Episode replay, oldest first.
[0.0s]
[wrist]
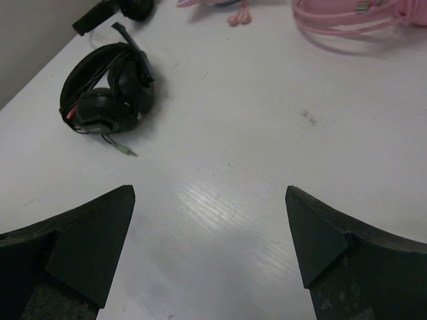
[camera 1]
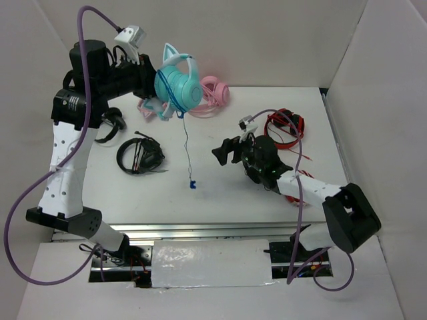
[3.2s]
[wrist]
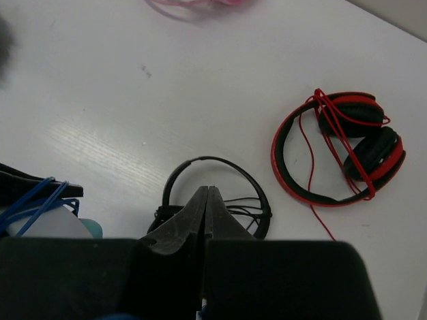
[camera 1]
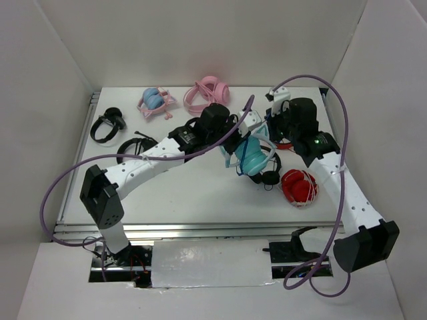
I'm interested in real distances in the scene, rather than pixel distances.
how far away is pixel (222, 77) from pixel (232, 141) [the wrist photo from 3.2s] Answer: 111 millimetres
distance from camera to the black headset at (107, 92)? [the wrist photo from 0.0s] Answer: 357 millimetres from the camera.
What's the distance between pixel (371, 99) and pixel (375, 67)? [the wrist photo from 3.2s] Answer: That's roughly 133 millimetres.
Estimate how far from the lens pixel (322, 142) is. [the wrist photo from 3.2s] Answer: I'd say 435 millimetres.
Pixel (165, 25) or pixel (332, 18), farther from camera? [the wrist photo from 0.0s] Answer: Pixel (165, 25), I'd say.
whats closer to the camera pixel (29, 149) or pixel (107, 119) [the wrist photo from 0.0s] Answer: Pixel (107, 119) is the nearer one.
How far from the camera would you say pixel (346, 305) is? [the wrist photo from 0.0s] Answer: Its depth is about 79 millimetres.
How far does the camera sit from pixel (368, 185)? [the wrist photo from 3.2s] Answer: 361 millimetres from the camera.
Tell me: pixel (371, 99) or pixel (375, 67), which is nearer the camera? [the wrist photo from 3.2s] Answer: Pixel (371, 99) is nearer.
